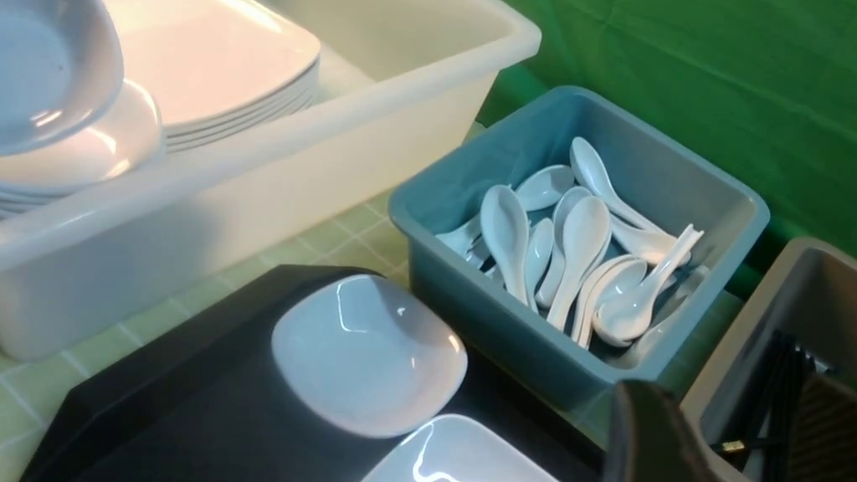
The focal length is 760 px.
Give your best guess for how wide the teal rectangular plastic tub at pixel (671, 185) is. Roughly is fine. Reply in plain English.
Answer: Approximately 8 inches.
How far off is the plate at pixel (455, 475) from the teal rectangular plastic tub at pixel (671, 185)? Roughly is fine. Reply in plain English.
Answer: Looks like 13 inches.
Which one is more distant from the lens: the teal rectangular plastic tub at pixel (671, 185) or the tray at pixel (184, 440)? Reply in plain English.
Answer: The teal rectangular plastic tub, it's more distant.
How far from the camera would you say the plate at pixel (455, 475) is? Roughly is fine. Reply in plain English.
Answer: Close to 19 inches.
